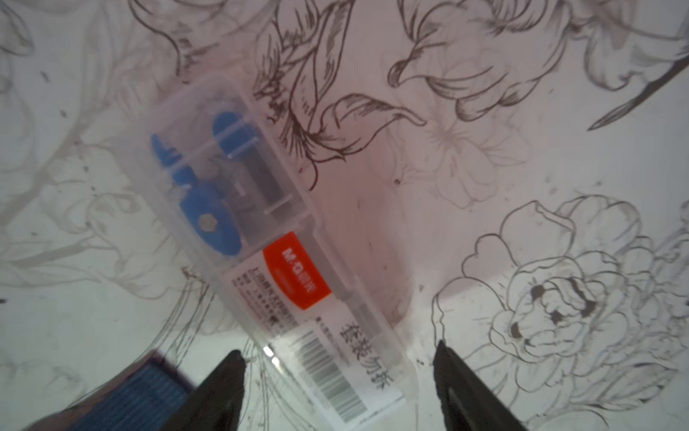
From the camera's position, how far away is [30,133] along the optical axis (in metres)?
0.084

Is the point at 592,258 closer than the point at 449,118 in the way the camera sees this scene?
No

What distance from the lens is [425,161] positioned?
102mm

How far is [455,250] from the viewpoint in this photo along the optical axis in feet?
0.365

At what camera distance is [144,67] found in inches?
3.30

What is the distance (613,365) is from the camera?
0.445 ft

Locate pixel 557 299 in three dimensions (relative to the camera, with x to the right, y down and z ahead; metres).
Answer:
(0.097, 0.036, 0.123)

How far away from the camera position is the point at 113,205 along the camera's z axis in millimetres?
91

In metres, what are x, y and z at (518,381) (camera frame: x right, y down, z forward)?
(0.085, 0.075, 0.131)

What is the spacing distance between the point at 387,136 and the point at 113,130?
3.68 inches

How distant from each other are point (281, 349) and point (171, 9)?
10.9 cm

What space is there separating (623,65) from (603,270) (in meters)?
0.080

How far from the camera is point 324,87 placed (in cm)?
9.2

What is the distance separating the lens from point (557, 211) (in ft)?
0.371

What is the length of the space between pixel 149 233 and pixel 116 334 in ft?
0.138

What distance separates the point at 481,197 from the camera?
0.108 meters

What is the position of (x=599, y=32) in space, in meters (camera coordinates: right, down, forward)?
(0.094, -0.063, 0.099)

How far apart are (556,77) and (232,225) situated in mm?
128

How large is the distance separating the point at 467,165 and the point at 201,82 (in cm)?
9.9

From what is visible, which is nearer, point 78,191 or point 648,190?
point 78,191
